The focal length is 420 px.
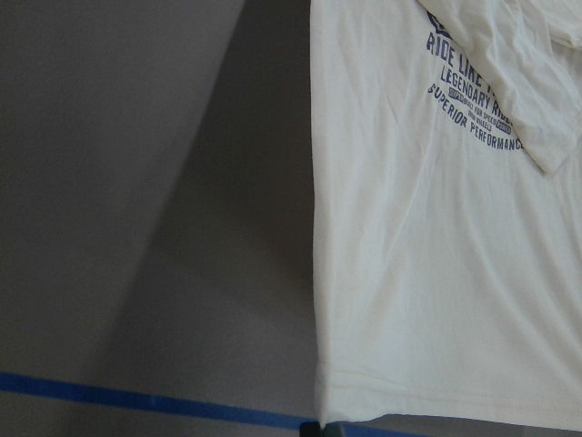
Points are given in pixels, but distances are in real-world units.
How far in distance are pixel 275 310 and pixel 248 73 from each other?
0.163 m

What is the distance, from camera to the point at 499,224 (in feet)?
1.247

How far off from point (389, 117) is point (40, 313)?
255 mm

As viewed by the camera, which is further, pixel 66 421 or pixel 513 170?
pixel 513 170

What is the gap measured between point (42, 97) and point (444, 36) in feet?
1.001

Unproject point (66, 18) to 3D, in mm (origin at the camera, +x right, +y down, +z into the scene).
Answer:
(-126, -114, 237)

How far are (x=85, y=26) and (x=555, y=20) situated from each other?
433 millimetres

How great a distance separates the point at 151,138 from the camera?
0.259m

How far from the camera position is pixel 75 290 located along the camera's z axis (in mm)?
239

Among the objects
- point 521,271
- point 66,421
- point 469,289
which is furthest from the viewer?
point 521,271

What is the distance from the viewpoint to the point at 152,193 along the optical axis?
0.261 meters

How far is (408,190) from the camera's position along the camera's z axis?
31.0cm

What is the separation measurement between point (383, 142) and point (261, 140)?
8.5 centimetres

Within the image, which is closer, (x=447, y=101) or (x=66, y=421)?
(x=66, y=421)

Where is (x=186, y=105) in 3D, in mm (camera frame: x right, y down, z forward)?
(-66, -73, 268)

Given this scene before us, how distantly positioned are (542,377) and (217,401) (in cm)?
29.0

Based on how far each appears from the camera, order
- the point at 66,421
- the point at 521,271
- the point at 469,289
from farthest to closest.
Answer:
the point at 521,271 → the point at 469,289 → the point at 66,421

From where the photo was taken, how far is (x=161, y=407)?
0.260m

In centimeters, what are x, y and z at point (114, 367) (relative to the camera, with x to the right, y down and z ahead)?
(-10.4, 8.6, 24.8)

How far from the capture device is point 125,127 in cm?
25.2

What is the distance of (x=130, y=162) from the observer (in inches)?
10.02

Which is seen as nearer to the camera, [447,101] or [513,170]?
[447,101]

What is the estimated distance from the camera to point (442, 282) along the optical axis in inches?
12.97
